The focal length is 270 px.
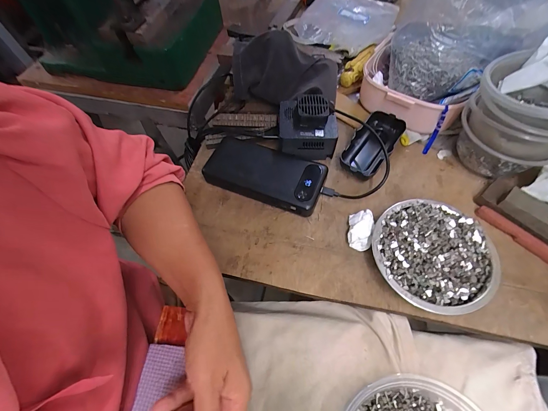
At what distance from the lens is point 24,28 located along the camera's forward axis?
0.575m

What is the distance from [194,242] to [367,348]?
0.710 feet

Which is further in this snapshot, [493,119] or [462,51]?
[462,51]

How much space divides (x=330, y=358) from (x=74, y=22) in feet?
2.374

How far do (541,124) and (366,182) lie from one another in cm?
17.5

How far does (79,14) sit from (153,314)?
0.571m

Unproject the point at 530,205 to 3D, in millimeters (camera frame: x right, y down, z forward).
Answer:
(286, 0, 302)

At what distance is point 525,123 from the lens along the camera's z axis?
0.271 m

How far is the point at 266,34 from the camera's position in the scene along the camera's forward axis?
358 millimetres

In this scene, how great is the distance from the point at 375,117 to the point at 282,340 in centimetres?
31.5

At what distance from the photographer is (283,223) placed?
336 millimetres

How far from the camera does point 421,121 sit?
14.46 inches

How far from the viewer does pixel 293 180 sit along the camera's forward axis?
1.085 feet

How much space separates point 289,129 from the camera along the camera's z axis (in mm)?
348

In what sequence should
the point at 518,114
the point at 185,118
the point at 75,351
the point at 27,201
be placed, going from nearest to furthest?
the point at 27,201, the point at 75,351, the point at 518,114, the point at 185,118

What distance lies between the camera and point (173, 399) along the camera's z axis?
0.239 meters

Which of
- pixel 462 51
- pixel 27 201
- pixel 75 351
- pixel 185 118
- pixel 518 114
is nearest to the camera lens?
pixel 27 201

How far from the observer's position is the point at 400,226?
29.6 centimetres

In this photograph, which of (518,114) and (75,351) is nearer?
(75,351)

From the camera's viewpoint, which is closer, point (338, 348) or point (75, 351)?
point (75, 351)

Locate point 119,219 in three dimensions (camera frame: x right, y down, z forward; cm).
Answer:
(-16.6, 1.5, 29.1)

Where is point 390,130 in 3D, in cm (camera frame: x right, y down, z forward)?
(16.6, -10.7, 38.7)

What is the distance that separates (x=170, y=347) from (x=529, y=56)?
507 mm
